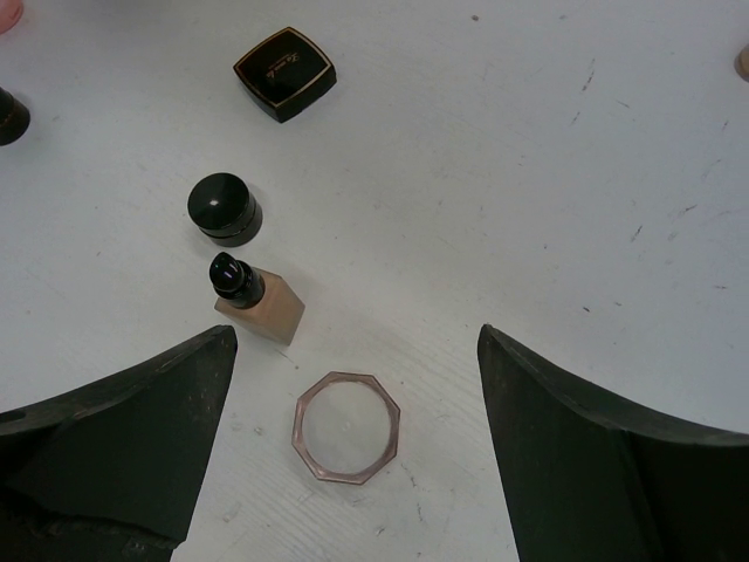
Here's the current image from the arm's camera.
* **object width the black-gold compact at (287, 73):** 2.7 inches
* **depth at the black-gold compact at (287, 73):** 14.5 inches
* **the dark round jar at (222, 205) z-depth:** 12.6 inches
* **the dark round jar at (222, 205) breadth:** 2.1 inches
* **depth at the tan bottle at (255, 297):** 10.0 inches
